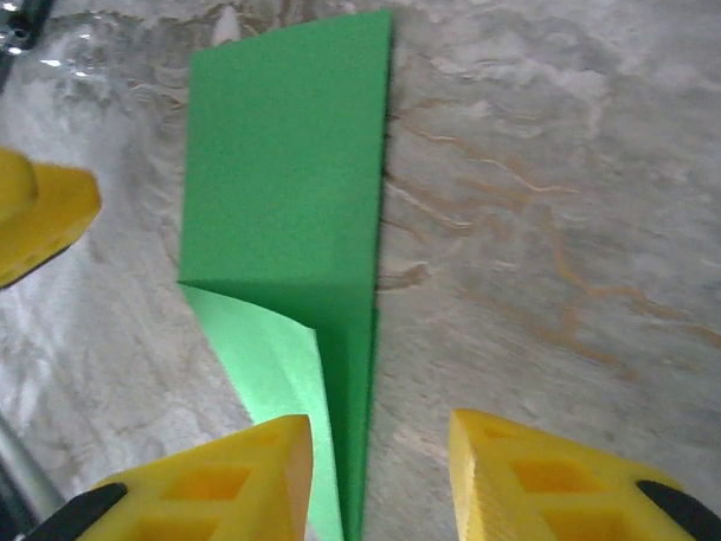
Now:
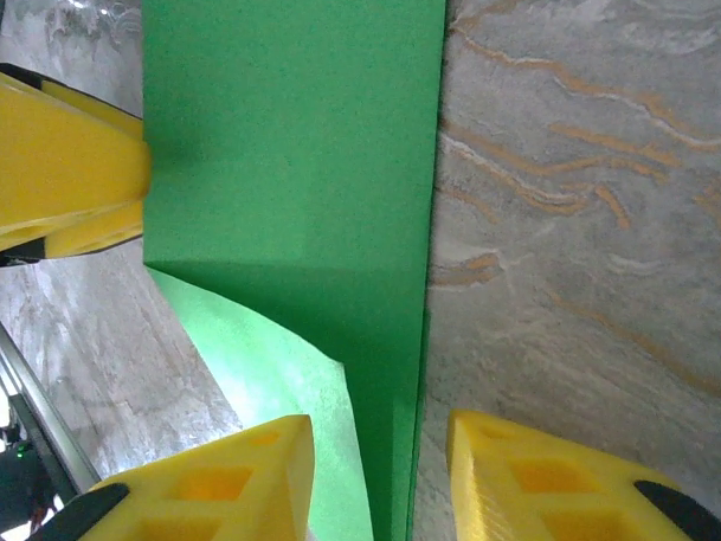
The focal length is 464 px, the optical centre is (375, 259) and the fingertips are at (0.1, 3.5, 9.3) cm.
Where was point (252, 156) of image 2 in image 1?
[258, 199]
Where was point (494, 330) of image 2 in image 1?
[424, 318]
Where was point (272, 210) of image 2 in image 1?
[272, 237]
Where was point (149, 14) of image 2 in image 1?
[191, 97]
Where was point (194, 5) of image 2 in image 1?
[224, 92]
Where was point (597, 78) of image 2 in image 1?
[482, 150]
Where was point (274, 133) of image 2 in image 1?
[268, 183]
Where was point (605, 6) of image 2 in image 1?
[485, 108]
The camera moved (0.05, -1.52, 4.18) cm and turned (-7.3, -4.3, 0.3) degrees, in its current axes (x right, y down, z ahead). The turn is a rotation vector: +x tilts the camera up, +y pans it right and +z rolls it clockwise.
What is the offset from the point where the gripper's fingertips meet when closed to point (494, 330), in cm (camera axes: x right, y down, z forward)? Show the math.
Same point in image 1: (424, 318)
Lens distortion: small
Without the rotation = (424, 318) rotated by (7.3, 4.3, -0.3) degrees = (459, 259)
Parallax in y = 259 - 330 = -71 px
Pixels from centre = 259 - 259 = 0 px
Depth = (focal length * move down - pixels from centre * move ahead) / parallax = (464 * (-1.52) - 0 * 4.18) / (-71) = (-705.28 - 0) / (-71) = -705.28 / (-71) = 9.9 cm
Right of the camera = (x - centre x) * depth / focal length = (494 - 375) * 9.9 / 464 = 2.5 cm
Down from the camera = (y - centre y) * depth / focal length = (330 - 259) * 9.9 / 464 = 1.5 cm
Offset = (right, down, depth) - fingertips = (2.5, 1.5, 9.9) - (0.1, 3.5, 9.3) = (2.4, -2.0, 0.6) cm
Between the fingers? maybe
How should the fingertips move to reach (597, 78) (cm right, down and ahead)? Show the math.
Same point in image 1: (482, 150)
Lens distortion: small
Without the rotation = (482, 150) rotated by (7.3, 4.3, -0.3) degrees = (524, 82)
Parallax in x = 524 - 597 = -73 px
Pixels from centre = 524 - 375 = 149 px
Depth = (focal length * move right - pixels from centre * move ahead) / parallax = (464 * 0.05 - 149 * 4.18) / (-73) = (23.2 - 622.82) / (-73) = -599.62 / (-73) = 8.2 cm
Right of the camera = (x - centre x) * depth / focal length = (597 - 375) * 8.2 / 464 = 3.9 cm
Down from the camera = (y - centre y) * depth / focal length = (78 - 259) * 8.2 / 464 = -3.2 cm
Offset = (right, down, depth) - fingertips = (3.9, -3.2, 8.2) - (0.1, 3.5, 9.3) = (3.8, -6.7, -1.1) cm
Between the fingers? no
